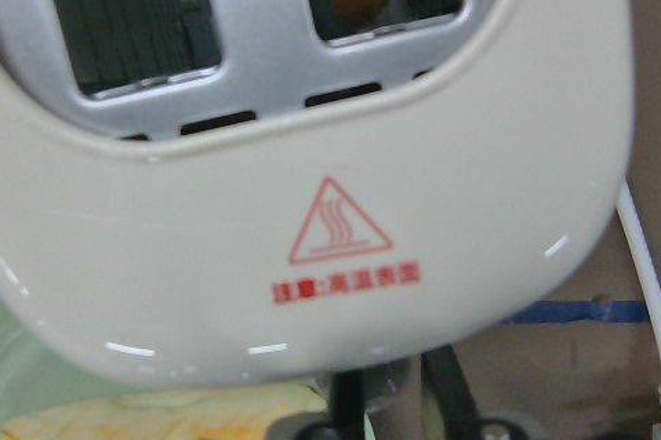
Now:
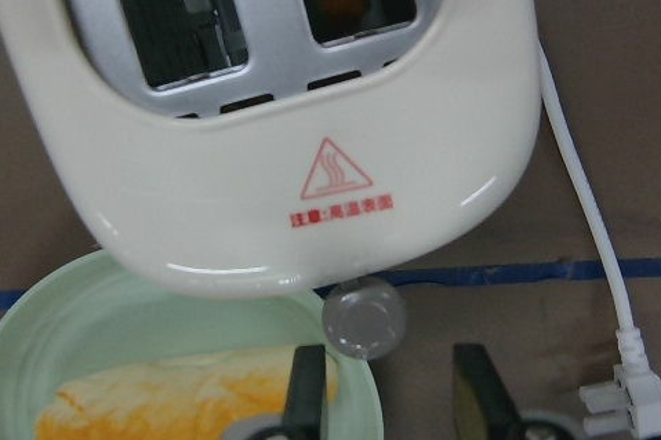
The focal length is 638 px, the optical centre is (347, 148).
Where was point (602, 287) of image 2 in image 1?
[644, 333]
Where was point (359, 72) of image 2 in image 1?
[379, 84]
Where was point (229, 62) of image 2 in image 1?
[200, 61]
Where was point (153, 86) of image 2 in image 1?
[89, 92]
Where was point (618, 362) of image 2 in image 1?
[659, 421]
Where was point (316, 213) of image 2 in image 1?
[310, 284]
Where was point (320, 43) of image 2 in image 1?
[325, 41]
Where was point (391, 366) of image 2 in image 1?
[394, 412]
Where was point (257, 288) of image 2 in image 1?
[224, 379]
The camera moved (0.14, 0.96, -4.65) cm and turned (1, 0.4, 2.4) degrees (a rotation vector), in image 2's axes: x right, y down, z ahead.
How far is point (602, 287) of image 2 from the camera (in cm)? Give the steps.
Match in image 1: (644, 333)
Lens distortion: small
With the camera's turn undone = (644, 333) rotated by (-1, -0.4, -2.4) degrees = (648, 332)
Disparity in x = 648 - 602 = 46 px
Pixels from centre = 648 - 347 = 301 px
Depth = (focal length * move right - pixels from centre * move ahead) / disparity = (638 * 0.14 - 301 * (-4.65)) / 46 = (89.32 - (-1399.65)) / 46 = 1488.97 / 46 = 32.4 cm
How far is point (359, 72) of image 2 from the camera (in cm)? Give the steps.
Match in image 1: (379, 84)
Lens distortion: small
With the camera's turn undone = (379, 84) rotated by (-1, -0.4, -2.4) degrees = (372, 94)
Disparity in y = 94 - 72 = 22 px
Pixels from centre = 94 - 148 = -54 px
Depth = (focal length * move down - pixels from centre * move ahead) / disparity = (638 * 0.96 - (-54) * (-4.65)) / 22 = (612.48 - 251.1) / 22 = 361.38 / 22 = 16.4 cm
